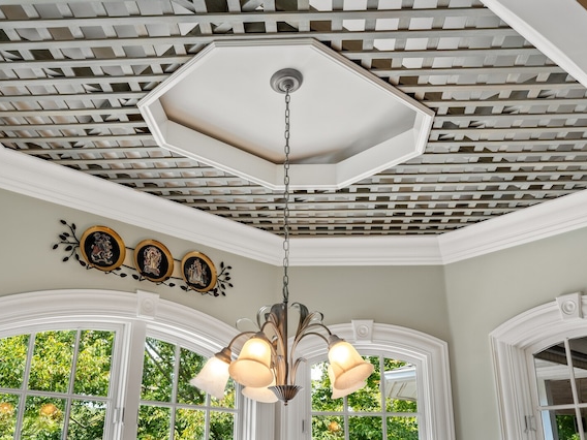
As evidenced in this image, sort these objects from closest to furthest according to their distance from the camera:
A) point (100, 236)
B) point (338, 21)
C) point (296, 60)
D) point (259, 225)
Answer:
point (338, 21)
point (296, 60)
point (100, 236)
point (259, 225)

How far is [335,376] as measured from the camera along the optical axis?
2.37m

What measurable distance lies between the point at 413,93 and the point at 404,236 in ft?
5.19

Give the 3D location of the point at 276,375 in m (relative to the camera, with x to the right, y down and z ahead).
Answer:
(-0.07, 0.61, 2.37)

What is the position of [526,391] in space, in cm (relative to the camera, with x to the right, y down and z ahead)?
(141, 104, 372)

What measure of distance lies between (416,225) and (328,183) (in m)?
0.89

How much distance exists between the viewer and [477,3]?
218cm

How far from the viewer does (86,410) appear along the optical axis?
324cm

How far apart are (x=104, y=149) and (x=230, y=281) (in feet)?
4.09

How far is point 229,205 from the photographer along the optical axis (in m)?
3.78

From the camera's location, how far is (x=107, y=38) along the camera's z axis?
2363 mm

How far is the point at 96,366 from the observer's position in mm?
3341

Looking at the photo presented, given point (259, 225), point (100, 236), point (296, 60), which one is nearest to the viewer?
point (296, 60)

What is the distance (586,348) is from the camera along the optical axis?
3584mm

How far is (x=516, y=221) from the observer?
3.87 m

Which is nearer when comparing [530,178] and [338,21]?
[338,21]

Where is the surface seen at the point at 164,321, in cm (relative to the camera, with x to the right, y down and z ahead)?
(-75, 59, 354)

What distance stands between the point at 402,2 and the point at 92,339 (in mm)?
2390

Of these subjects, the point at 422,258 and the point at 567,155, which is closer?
the point at 567,155

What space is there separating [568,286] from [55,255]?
9.56 ft

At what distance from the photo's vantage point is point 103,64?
2509 millimetres

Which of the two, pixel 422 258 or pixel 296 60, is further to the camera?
pixel 422 258

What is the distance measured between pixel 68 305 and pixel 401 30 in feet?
7.12
